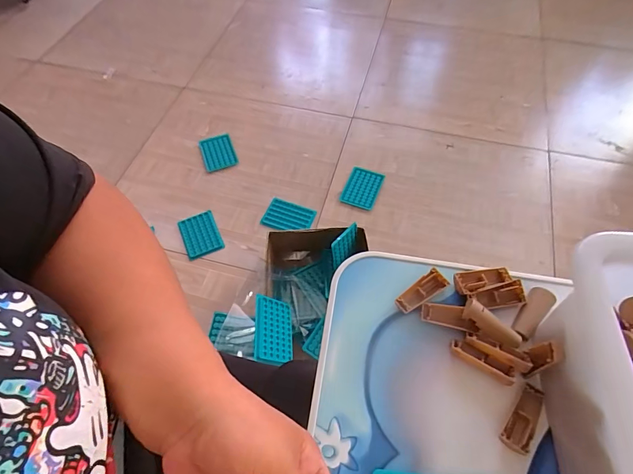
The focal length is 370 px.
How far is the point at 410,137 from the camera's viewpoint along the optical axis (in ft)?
3.967

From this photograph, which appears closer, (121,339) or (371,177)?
(121,339)

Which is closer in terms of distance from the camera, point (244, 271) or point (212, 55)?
point (244, 271)

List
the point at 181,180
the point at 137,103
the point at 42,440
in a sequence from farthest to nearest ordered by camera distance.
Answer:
1. the point at 137,103
2. the point at 181,180
3. the point at 42,440

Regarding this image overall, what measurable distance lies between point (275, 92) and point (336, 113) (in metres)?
0.230

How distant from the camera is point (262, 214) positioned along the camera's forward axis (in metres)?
1.023

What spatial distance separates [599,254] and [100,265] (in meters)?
0.321

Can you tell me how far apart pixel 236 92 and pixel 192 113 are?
166mm

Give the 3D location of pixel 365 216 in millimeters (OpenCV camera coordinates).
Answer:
(135, -57, 1025)

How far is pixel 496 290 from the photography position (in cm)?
32.7

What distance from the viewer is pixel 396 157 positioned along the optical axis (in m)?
1.147

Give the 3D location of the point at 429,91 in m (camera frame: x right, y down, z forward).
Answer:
(0.405, -0.522, 1.326)

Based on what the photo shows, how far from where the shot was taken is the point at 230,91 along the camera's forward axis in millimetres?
1268

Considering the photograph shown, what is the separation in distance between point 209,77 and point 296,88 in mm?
319

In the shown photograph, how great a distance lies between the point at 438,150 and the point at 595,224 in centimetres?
52.3

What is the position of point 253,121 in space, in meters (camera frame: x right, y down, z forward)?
(-0.203, -0.375, 1.201)

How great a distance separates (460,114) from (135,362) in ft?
4.187

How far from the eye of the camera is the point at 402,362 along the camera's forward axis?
307mm

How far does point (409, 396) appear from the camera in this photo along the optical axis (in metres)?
0.294

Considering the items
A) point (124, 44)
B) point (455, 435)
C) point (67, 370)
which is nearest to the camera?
point (67, 370)

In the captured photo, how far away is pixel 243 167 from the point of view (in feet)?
3.603

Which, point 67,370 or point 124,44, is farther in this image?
point 124,44

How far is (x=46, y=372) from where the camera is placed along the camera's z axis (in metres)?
0.169
